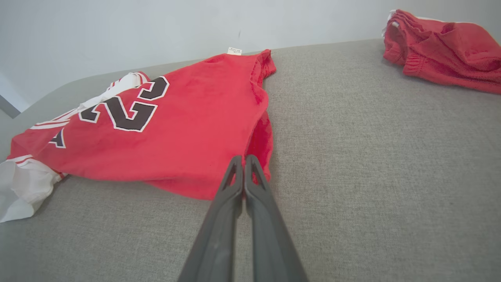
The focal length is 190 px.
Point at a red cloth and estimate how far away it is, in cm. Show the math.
Location: (442, 47)
Edge pixels: (438, 84), (450, 22)
Size in pixels = sqrt((450 - 438)**2 + (84 - 22)**2) = 63 px
Actual size ~ 6.5 cm
Distance = focal length * actual size / size in pixels = 190 * 6.5 / 63 = 19.6 cm
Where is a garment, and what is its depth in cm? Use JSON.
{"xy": [176, 125], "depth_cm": 21.7}
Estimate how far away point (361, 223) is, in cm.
14.4
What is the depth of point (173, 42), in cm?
57.7
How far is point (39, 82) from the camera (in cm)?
76.5
